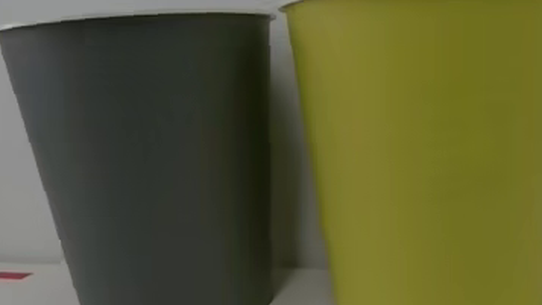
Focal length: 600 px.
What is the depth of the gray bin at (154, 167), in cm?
43.6
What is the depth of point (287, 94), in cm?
52.4
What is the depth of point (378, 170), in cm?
35.9
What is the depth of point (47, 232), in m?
0.65
